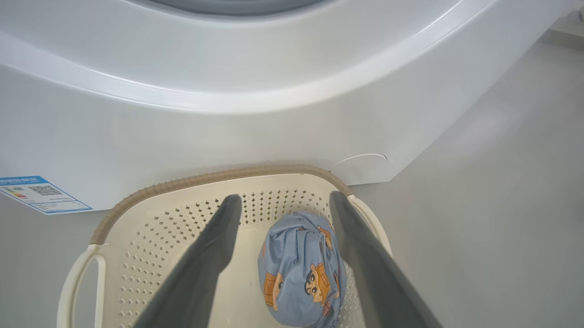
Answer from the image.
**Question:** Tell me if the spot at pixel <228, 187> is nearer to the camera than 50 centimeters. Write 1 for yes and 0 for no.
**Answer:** 1

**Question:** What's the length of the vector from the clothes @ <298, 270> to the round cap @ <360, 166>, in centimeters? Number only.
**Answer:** 19.8

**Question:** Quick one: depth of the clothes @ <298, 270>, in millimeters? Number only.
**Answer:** 249

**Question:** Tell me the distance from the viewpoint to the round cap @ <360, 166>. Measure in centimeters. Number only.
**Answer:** 37.1

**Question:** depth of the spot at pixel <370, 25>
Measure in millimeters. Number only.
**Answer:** 183

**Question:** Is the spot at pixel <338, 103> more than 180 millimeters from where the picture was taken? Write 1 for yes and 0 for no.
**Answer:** 1

